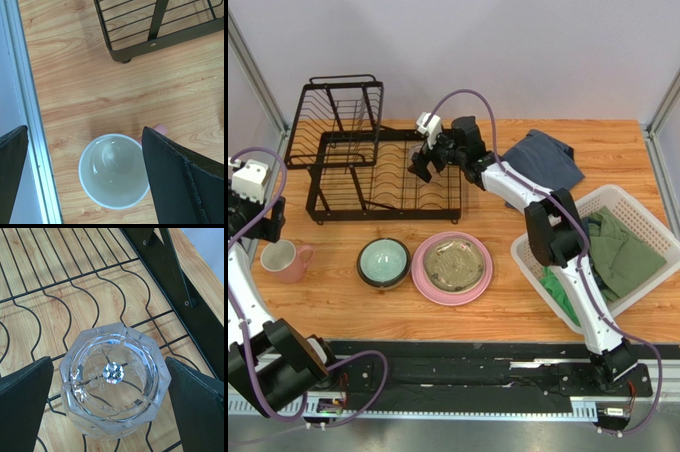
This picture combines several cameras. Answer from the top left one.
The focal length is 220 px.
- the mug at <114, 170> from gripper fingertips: 7.8 inches
